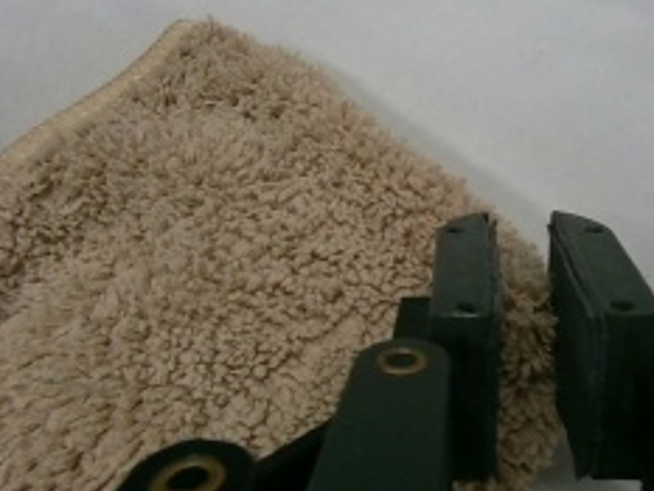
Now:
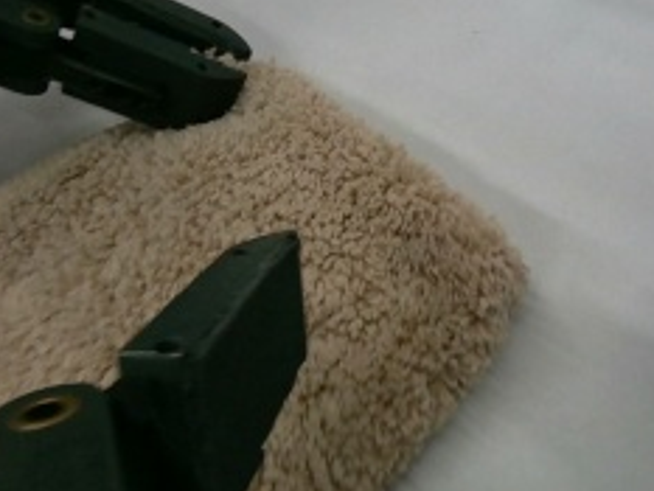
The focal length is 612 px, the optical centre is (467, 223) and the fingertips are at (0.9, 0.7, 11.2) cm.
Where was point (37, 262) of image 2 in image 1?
[24, 296]
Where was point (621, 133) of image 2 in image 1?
out of view
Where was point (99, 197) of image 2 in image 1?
[89, 221]
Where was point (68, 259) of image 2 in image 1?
[57, 291]
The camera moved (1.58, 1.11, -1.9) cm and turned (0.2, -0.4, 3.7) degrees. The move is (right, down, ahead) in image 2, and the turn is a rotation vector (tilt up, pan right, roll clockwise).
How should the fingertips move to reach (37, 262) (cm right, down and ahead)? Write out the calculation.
In image 1: (24, 296)
Lens distortion: small
Corrected for the turn = (24, 296) rotated by (-0.2, 0.4, -3.7) degrees = (36, 326)
Parallax in y = 326 - 262 = 64 px
Pixels from centre = 326 - 223 = 103 px
Depth = (focal length * move down - pixels from centre * move ahead) / parallax = (612 * 1.11 - 103 * (-1.9)) / 64 = (679.32 - (-195.7)) / 64 = 875.02 / 64 = 13.7 cm
Right of the camera = (x - centre x) * depth / focal length = (37 - 467) * 13.7 / 612 = -9.6 cm
Down from the camera = (y - centre y) * depth / focal length = (262 - 223) * 13.7 / 612 = 0.9 cm
Offset = (right, down, depth) - fingertips = (-9.6, 0.9, 13.7) - (0.9, 0.7, 11.2) = (-10.5, 0.2, 2.5) cm
Is that point where the fingertips would close? no
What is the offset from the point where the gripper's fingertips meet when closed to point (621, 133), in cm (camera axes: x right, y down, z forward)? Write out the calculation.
In image 1: out of view, so can't triangulate
Depth by eye ≈ 15.0 cm
Right of the camera = (x - centre x) * depth / focal length = (621 - 467) * 15.0 / 612 = 3.8 cm
Down from the camera = (y - centre y) * depth / focal length = (133 - 223) * 15.0 / 612 = -2.2 cm
Offset = (right, down, depth) - fingertips = (3.8, -2.2, 15.0) - (0.9, 0.7, 11.2) = (2.9, -2.9, 3.8) cm
Is that point where the fingertips would close? no
